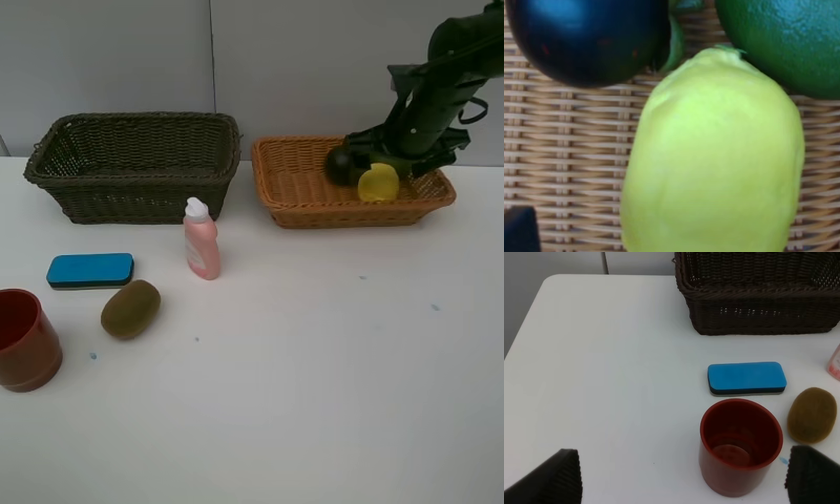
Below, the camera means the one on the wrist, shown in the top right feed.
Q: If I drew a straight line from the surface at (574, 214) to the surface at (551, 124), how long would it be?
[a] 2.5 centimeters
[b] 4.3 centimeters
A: b
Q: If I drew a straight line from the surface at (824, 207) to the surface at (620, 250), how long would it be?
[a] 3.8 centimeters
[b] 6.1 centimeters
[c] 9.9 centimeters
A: c
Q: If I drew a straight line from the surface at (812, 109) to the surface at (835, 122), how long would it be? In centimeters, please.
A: 1.3 centimeters
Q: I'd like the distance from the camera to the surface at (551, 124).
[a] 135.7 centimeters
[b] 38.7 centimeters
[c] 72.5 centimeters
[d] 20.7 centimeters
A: d
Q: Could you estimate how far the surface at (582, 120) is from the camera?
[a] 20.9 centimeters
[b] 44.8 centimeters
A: a
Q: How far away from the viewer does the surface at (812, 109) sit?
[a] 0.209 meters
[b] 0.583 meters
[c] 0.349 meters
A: a
